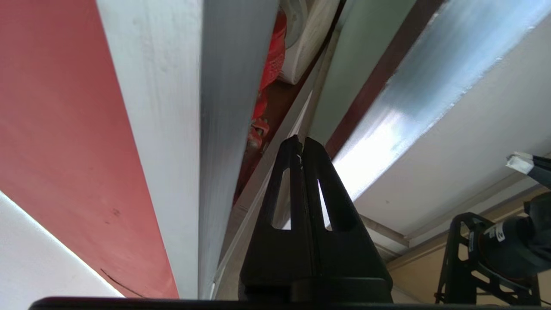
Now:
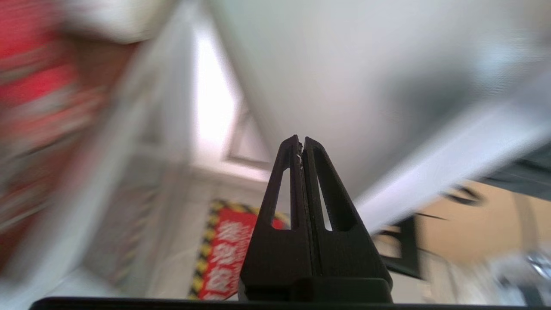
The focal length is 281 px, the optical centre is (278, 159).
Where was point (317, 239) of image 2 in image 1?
on the gripper
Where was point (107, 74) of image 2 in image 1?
[274, 108]
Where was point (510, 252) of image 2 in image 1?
out of view
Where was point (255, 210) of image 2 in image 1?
hidden
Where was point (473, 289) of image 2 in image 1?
out of view
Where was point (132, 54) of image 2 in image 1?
[290, 94]
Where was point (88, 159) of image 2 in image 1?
[258, 175]
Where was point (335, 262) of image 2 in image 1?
on the gripper
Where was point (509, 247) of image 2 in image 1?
out of view
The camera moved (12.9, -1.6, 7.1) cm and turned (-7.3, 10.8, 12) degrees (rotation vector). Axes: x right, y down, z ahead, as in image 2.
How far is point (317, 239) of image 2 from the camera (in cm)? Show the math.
Match in image 1: it moves with the camera, so can't triangulate
Depth by eye ≈ 8.2 cm
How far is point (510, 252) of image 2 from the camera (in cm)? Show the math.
Match in image 1: out of view, so can't triangulate
Depth by eye ≈ 168.2 cm
